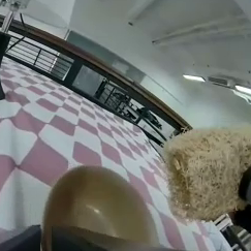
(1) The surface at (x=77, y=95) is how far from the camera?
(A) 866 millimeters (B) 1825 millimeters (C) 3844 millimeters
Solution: A
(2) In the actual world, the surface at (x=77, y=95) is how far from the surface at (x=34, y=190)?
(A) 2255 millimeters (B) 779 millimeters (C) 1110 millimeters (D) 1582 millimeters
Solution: B
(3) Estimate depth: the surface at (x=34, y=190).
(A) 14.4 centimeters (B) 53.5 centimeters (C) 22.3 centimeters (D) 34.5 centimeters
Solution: A
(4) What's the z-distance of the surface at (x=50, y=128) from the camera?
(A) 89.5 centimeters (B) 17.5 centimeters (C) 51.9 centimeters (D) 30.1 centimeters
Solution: D
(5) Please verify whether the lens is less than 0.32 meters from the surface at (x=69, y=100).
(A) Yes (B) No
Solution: B
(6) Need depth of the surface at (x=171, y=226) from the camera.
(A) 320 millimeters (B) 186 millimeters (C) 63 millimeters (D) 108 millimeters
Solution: A
